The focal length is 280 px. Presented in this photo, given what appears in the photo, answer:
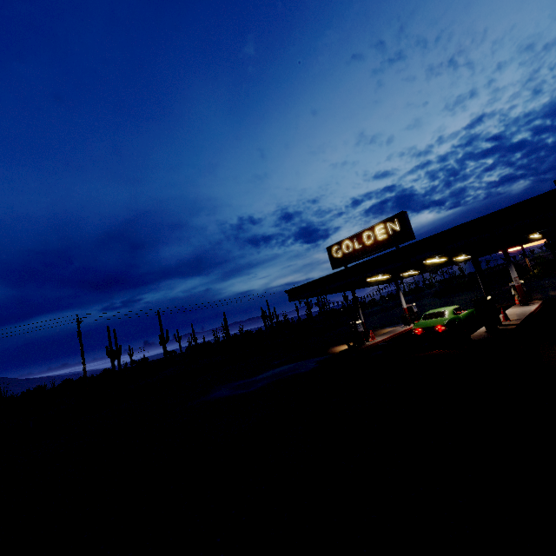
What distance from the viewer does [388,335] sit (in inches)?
754

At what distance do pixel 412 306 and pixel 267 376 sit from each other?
14.1 m

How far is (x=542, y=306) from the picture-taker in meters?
17.0

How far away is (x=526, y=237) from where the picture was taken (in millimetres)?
17484

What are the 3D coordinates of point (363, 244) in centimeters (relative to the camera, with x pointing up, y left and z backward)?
(196, -502, -1630)

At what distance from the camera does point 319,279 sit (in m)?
16.3

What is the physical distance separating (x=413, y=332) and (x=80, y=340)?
31.8 metres

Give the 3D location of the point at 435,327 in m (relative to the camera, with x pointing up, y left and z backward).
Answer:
(-2.46, -7.77, -13.70)

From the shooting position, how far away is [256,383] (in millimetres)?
14914

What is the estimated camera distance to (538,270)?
35.5 metres

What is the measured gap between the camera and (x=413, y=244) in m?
12.1

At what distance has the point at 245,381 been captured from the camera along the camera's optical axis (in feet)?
52.9

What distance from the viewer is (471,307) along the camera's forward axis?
82.0 feet

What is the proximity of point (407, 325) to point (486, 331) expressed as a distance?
9.40 metres

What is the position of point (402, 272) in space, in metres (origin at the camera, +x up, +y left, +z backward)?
(0.41, -9.12, -20.33)

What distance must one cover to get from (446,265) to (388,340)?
9.65 m
